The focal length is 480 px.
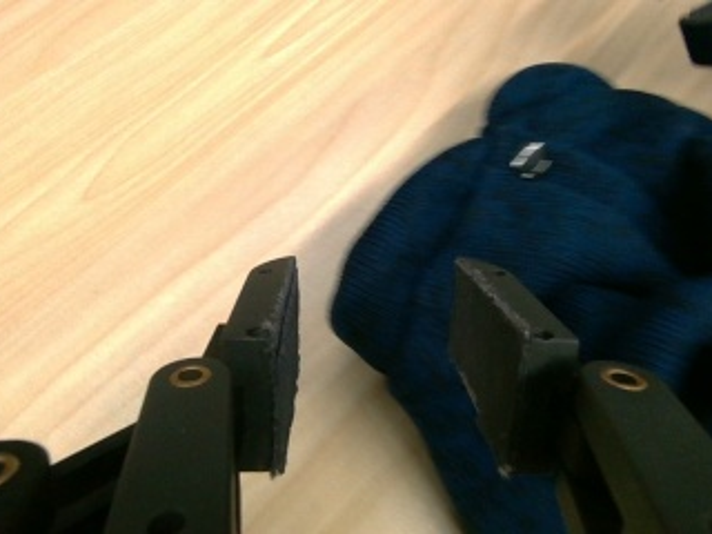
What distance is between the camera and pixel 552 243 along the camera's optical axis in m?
0.15

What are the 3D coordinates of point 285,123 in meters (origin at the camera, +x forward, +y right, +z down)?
(0.205, -0.030, -0.061)

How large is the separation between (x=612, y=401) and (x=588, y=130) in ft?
0.51

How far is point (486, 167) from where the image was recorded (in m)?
0.17

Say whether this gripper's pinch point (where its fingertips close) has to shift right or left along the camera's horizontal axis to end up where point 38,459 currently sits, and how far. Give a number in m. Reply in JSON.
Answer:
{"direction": "left", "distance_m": 0.042}

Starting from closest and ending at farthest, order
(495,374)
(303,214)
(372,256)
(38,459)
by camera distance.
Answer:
1. (38,459)
2. (495,374)
3. (372,256)
4. (303,214)

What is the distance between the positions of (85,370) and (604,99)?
0.730 ft

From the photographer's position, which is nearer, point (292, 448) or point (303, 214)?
point (292, 448)

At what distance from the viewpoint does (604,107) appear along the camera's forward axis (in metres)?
0.20

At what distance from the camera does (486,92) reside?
0.22 metres

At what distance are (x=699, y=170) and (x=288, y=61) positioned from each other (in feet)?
0.55

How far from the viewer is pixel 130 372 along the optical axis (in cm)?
16.4

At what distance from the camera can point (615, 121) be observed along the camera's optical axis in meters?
0.19

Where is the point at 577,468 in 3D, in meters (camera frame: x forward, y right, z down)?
(0.070, 0.032, 0.029)

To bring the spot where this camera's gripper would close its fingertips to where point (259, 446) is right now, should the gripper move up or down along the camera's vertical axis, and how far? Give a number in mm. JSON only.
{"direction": "down", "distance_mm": 21}

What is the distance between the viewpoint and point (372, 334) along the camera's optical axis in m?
0.15

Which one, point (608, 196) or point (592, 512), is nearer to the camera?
point (592, 512)

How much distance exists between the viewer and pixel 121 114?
19.9 centimetres

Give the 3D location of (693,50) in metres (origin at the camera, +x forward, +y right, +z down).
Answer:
(0.156, 0.106, -0.068)

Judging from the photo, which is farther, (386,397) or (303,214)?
(303,214)

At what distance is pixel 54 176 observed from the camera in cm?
18.7

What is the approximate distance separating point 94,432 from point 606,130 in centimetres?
21.8

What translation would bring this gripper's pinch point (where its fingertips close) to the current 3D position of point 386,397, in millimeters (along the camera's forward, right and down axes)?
(55, 6, 38)

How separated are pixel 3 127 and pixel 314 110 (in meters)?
0.13

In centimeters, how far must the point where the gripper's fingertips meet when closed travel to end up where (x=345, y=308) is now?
3.7

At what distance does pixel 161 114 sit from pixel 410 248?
0.12 m

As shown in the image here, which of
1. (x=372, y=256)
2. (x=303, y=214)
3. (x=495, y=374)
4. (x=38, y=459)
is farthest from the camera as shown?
(x=303, y=214)
